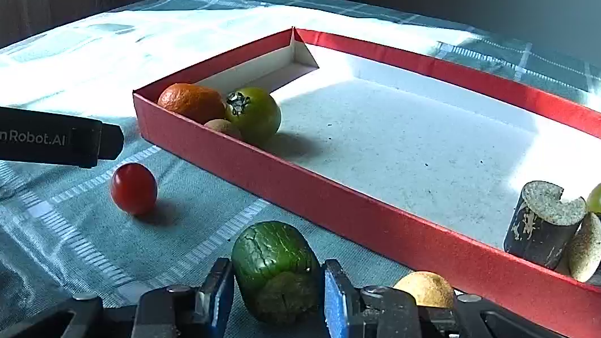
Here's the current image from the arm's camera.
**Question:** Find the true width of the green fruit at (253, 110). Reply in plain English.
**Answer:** Measured across, the green fruit at (253, 110) comes to 4 cm.

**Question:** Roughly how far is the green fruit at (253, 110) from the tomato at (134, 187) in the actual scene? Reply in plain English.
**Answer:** Straight-line distance, the green fruit at (253, 110) to the tomato at (134, 187): 9 cm.

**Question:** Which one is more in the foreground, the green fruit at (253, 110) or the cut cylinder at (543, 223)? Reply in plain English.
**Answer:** The nearer to the camera, of the green fruit at (253, 110) and the cut cylinder at (543, 223), is the cut cylinder.

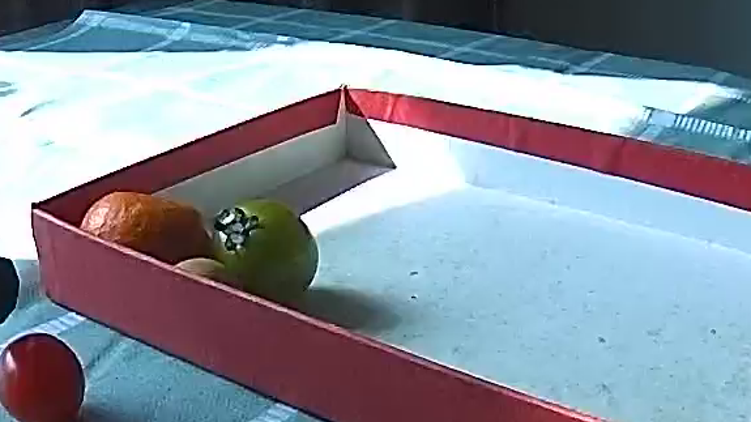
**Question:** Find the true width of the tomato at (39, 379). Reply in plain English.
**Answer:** Measured across, the tomato at (39, 379) comes to 3 cm.

